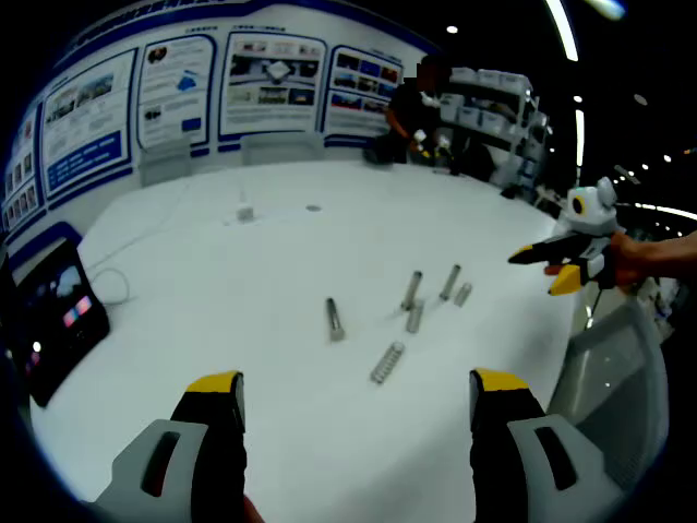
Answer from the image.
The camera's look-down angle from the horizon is 34 degrees.
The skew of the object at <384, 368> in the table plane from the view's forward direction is 30 degrees.
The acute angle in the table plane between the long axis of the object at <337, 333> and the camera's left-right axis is 78 degrees.
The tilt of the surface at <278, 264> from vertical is 90 degrees.
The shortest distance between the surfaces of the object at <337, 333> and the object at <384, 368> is 2.0 inches.
